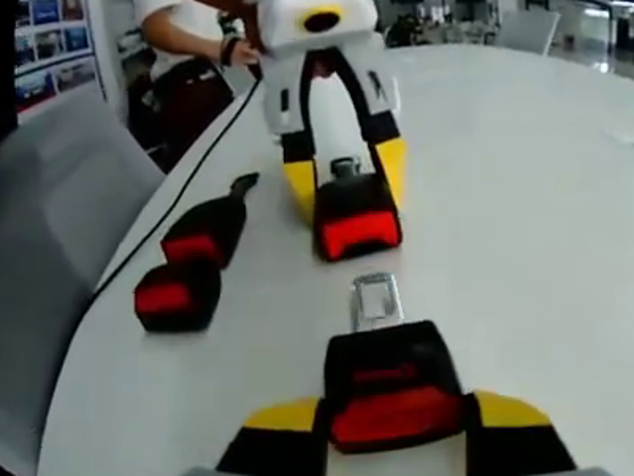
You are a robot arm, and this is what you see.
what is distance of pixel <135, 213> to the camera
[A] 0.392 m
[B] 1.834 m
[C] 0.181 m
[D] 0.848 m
A
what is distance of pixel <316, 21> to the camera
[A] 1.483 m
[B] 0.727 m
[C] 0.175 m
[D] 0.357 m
C
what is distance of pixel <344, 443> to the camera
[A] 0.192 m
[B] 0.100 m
B
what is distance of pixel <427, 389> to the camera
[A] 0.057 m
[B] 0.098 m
B
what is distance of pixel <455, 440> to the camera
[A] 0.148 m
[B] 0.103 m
B
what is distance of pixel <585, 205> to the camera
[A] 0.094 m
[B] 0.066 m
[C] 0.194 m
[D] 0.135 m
C
